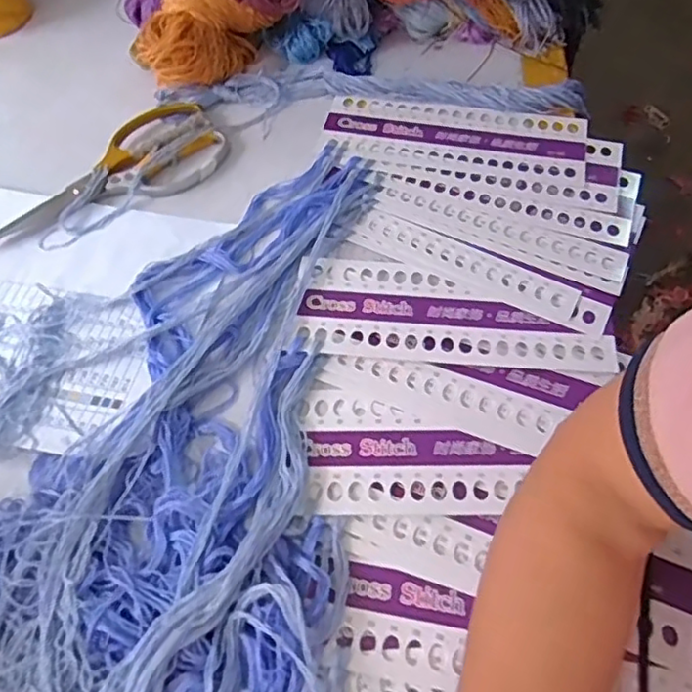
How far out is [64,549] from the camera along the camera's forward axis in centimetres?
41.2

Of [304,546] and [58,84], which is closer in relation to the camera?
[304,546]

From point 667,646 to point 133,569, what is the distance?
0.309m

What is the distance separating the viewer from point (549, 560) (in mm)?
307

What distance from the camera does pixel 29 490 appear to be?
45.0 cm

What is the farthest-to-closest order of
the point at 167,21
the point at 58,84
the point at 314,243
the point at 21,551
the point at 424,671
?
the point at 58,84 → the point at 167,21 → the point at 314,243 → the point at 21,551 → the point at 424,671

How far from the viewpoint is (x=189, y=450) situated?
454 mm

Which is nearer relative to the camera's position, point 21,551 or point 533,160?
point 21,551

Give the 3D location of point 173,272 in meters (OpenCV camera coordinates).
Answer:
(-0.137, -0.063, 0.511)

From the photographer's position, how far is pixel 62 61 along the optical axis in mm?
649

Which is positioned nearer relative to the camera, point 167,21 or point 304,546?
point 304,546

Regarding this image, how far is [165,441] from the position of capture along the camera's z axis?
0.444 metres

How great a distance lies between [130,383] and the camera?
48.0cm

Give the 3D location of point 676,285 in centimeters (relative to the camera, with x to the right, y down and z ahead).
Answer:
(67.5, -12.4, 120.9)

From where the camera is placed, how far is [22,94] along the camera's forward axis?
633 millimetres

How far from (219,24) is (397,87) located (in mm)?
183

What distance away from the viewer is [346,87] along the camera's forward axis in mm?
578

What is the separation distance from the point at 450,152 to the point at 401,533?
0.322 m

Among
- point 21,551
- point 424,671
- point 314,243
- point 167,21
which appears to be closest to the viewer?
point 424,671

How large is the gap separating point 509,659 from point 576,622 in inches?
1.37

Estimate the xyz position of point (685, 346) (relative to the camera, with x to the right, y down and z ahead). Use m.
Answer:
(0.145, -0.001, 0.257)

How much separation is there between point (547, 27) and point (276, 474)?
1.621 feet

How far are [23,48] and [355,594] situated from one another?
2.163 ft
